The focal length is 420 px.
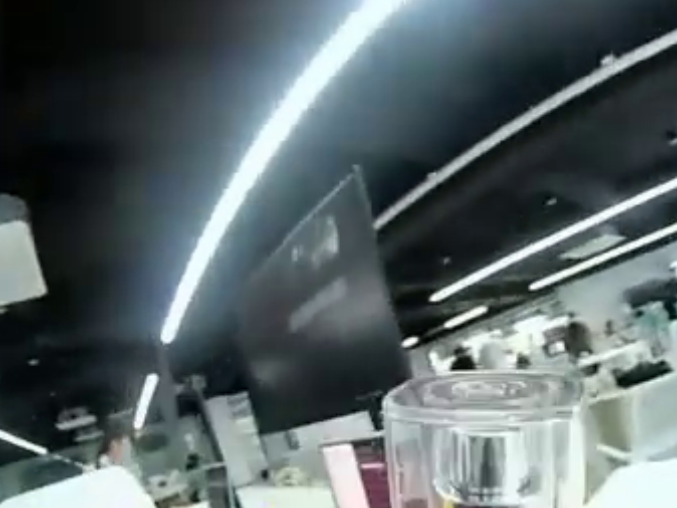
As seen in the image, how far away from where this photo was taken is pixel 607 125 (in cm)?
290.3

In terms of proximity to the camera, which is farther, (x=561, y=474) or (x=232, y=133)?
(x=232, y=133)

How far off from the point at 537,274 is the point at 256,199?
368.5cm

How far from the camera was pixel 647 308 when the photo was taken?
4.251 m

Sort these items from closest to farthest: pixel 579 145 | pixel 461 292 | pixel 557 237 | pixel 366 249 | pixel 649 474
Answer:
pixel 366 249, pixel 649 474, pixel 579 145, pixel 557 237, pixel 461 292

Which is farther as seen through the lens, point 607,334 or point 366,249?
point 607,334

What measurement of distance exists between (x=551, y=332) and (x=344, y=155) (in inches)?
139.81

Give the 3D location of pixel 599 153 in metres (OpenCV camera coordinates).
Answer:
(2.289, -1.057, 3.319)

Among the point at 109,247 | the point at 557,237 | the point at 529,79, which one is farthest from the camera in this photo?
the point at 557,237

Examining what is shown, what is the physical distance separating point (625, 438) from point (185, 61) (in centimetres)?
336.0

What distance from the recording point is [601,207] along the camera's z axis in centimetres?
441.5

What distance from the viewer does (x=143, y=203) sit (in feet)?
8.805

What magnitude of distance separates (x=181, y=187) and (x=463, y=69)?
1910 mm

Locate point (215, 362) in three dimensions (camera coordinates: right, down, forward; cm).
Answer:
(-164.4, 130.3, 526.4)

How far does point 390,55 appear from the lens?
2.229 m

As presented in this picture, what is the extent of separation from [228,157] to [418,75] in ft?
4.115

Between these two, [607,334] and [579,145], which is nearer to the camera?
[579,145]

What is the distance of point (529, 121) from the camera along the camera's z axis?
2.723m

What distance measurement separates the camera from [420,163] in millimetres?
3297

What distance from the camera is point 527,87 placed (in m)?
2.600

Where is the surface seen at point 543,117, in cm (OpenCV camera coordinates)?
(142.5, -109.5, 280.3)

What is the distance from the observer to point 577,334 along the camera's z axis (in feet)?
15.107

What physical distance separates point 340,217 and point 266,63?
1746mm
